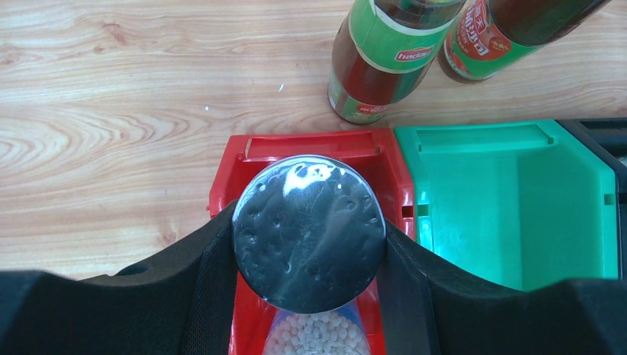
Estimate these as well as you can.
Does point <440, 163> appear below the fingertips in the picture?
no
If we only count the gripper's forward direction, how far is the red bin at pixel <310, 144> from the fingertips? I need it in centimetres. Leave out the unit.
8.5
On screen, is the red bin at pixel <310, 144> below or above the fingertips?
above
